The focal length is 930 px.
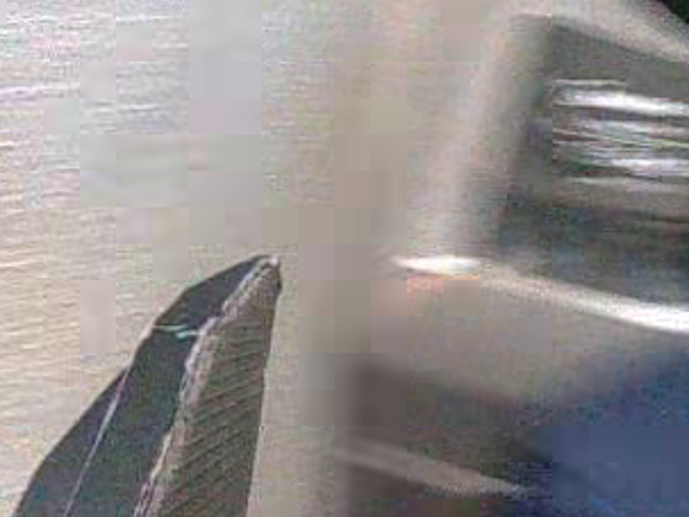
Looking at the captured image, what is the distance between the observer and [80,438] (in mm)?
80

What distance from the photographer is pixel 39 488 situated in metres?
0.076

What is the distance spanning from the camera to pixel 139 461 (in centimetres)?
7.7

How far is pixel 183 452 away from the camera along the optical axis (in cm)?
7.9
